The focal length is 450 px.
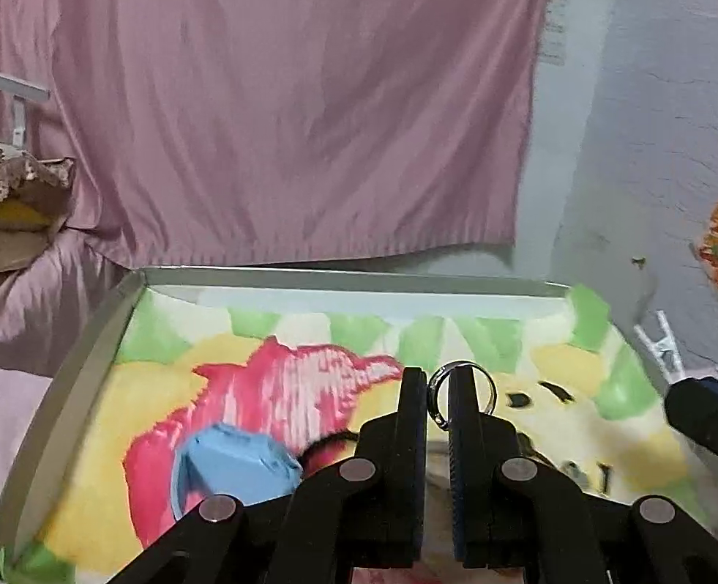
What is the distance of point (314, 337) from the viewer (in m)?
0.312

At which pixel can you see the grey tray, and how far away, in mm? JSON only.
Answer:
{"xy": [64, 396], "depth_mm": 201}

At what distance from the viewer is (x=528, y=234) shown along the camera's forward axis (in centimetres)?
130.1

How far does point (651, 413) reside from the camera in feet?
0.777

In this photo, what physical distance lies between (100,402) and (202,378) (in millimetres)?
68

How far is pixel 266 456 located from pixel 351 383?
10.8 centimetres

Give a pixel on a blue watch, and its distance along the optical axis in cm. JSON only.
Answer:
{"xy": [232, 466], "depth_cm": 16.9}

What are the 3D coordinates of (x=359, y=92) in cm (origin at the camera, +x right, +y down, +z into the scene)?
(-1.0, -48.9, 103.8)

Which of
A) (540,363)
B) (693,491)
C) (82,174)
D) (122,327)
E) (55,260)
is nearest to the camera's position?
(693,491)

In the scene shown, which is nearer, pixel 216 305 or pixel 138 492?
pixel 138 492

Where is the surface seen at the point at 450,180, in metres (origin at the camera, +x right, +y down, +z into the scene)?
(0.238, -0.294, 1.144)

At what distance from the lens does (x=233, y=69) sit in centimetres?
97.7

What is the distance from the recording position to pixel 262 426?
237mm

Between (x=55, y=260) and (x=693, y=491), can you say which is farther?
(x=55, y=260)

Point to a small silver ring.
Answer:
[466, 394]

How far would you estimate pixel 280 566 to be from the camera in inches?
2.30

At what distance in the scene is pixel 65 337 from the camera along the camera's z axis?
910mm

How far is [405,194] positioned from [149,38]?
79.6 cm

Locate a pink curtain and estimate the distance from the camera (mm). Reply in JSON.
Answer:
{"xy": [210, 30], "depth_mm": 917}

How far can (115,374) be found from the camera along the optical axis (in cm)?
25.3

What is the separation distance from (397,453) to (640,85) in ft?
3.947
